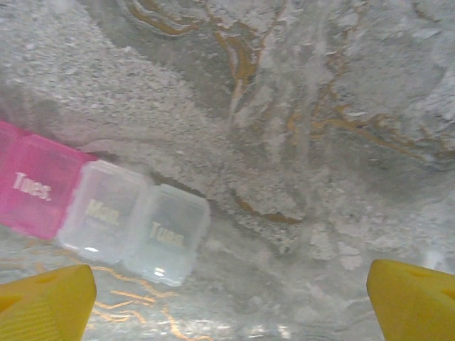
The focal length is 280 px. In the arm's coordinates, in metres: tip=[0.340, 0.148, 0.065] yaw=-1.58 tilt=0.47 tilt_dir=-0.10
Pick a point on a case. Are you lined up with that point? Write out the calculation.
Case: at (106, 206)
Going straight down, the gripper lands at: (226, 242)
Offset right in the image ≈ -0.059 m
Offset up in the image ≈ 0.020 m
Image right, in the arm's axes = (cos(yaw), sin(yaw)) = (cos(-1.58), sin(-1.58)) = (-0.009, -1.000)
Image up, in the arm's axes = (-sin(yaw), cos(yaw)) = (1.000, -0.009)
Move = offset right × image right + offset up × image up = -0.059 × (-0.009, -1.000) + 0.020 × (1.000, -0.009) = (0.021, 0.059) m
Goal = tip + move = (0.340, 0.148) + (0.021, 0.059) = (0.361, 0.207) m
Length of the move = √(0.021² + 0.059²) = 0.063 m
Lined up (within 0.02 m)? 0.063 ≥ 0.02, so no
